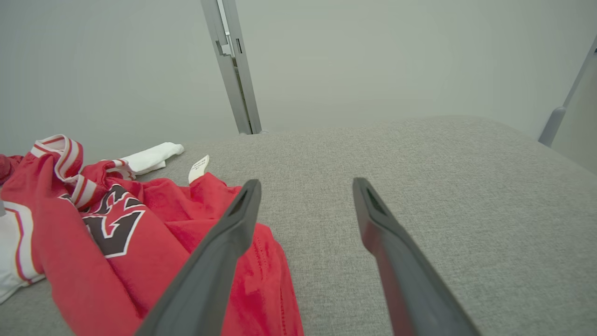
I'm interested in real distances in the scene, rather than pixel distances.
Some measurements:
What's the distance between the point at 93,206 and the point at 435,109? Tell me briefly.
Approximately 80.7 cm.
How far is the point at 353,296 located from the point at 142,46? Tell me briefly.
Straight line: 74.4 cm.
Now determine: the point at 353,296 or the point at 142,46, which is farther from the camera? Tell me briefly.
The point at 142,46 lies farther out.
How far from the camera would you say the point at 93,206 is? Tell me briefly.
Looks like 24.0 cm.
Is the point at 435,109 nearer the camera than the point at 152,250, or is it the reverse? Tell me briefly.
Pretty sure it's the point at 152,250.
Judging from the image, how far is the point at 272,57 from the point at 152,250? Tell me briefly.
That's roughly 56.7 cm.
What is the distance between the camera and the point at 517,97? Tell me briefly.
That's 66.6 cm.
